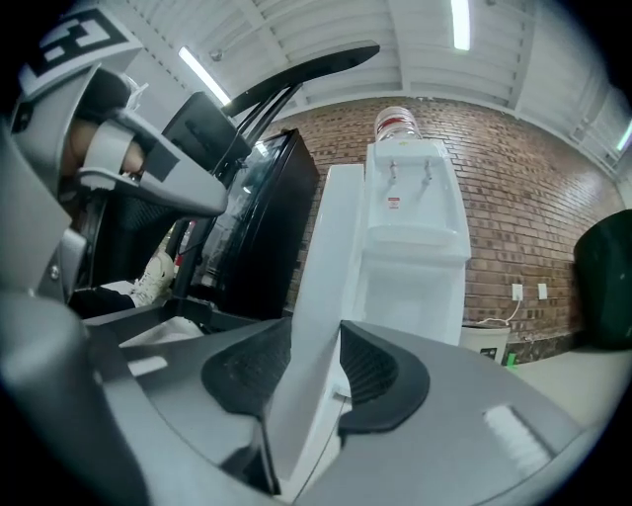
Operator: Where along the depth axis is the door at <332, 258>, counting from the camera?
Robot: 12.0 centimeters or so.
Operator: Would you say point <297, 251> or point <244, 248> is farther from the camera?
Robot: Point <297, 251> is farther.
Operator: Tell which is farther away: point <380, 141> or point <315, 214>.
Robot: Point <315, 214>, by depth.
